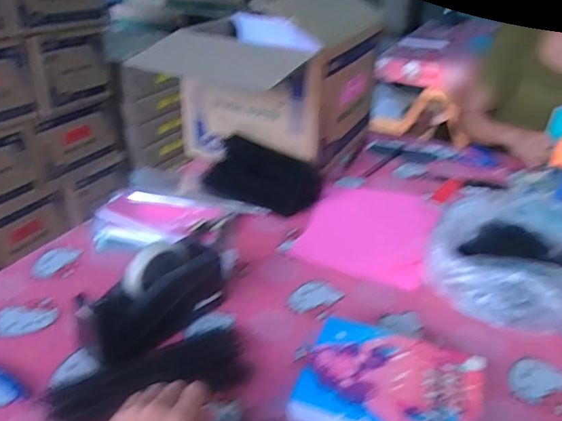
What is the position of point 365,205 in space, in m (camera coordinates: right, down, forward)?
(0.175, -0.010, 1.009)

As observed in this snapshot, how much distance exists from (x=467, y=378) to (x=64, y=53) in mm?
1961

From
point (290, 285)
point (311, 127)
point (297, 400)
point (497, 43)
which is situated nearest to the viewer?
point (297, 400)

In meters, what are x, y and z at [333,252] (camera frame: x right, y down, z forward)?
(0.094, 0.075, 0.869)

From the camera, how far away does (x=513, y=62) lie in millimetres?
1323

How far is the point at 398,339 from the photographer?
2.081 feet

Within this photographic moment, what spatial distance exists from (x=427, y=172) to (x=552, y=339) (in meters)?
0.565

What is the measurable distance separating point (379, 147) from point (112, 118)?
5.102 ft

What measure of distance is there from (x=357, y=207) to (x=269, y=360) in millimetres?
434

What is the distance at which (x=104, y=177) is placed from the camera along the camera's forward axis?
2298mm

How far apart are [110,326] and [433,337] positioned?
0.438 meters

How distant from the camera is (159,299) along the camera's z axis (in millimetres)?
647

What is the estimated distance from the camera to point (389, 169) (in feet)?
3.917

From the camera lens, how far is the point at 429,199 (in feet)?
3.417

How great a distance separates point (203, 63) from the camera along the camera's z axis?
1092 mm

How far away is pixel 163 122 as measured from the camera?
8.240 feet

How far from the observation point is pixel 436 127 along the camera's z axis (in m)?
2.564

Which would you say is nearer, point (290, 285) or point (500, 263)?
point (500, 263)

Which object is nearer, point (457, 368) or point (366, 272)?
point (457, 368)

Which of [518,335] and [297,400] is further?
[518,335]

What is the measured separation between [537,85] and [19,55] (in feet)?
5.808

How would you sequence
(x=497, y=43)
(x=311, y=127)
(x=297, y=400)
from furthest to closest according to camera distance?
(x=497, y=43)
(x=311, y=127)
(x=297, y=400)

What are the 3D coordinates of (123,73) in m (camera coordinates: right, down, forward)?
(-0.798, -0.696, 2.470)
